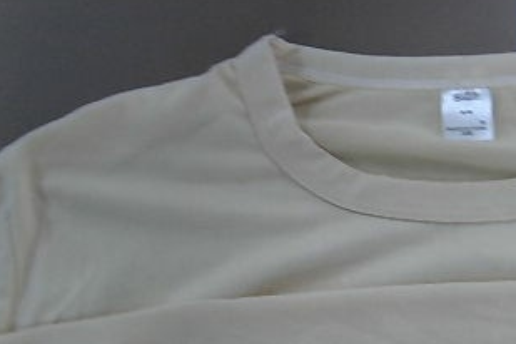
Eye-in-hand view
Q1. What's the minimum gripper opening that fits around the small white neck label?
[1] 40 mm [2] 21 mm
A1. 2

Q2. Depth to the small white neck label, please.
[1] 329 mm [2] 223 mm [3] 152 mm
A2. 1

